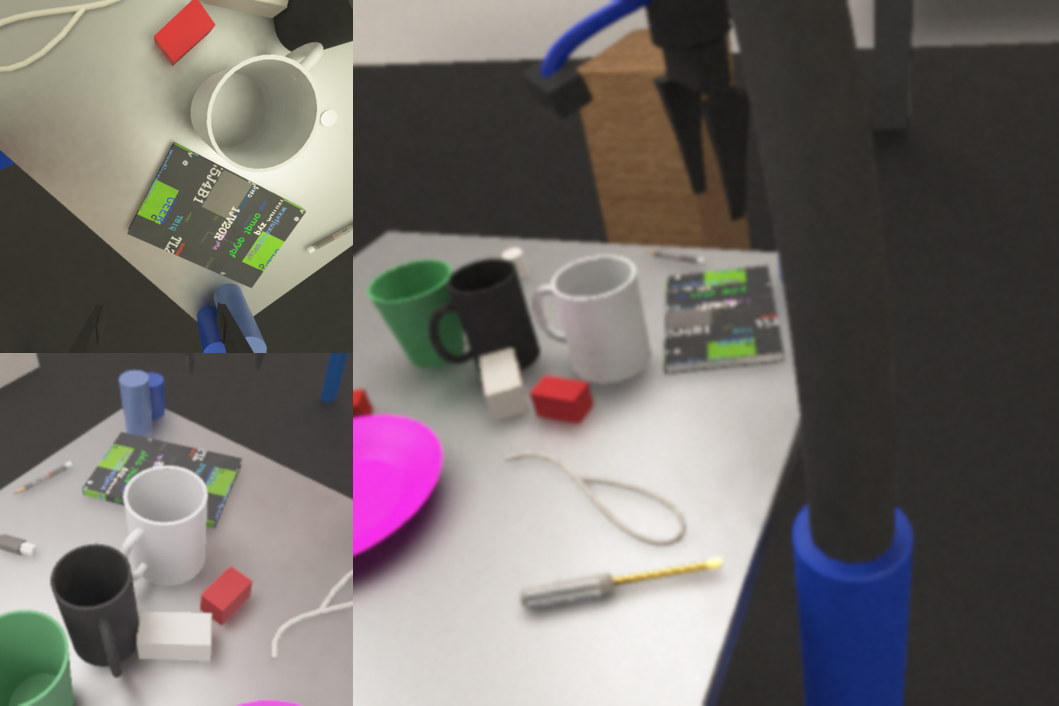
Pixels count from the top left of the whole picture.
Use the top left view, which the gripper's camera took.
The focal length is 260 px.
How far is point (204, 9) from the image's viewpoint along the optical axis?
242 mm

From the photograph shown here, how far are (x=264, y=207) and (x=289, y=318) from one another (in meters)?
1.549

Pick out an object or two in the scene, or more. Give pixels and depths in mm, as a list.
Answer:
- block [184,31]: 246 mm
- pencil [337,235]: 347 mm
- book [213,217]: 322 mm
- cylinder [242,316]: 310 mm
- coin [328,118]: 308 mm
- mug [260,110]: 298 mm

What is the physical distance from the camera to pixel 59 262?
1337mm

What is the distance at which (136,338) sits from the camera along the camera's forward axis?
4.961ft

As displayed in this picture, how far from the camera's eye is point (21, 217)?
1.253 metres

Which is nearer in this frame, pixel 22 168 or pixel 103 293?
pixel 22 168

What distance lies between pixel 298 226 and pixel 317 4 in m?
0.250

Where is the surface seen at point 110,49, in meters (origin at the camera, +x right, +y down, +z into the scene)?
(-0.070, -0.134, 0.273)

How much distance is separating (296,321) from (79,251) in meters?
1.309

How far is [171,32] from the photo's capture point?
245mm

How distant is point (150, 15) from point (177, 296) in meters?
0.351

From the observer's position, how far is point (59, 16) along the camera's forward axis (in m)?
0.261

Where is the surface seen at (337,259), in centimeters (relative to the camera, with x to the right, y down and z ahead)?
(86.9, 45.0, 144.4)

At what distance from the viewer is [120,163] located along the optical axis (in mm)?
308

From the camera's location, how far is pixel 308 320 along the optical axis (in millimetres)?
1552

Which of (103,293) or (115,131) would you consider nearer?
(115,131)
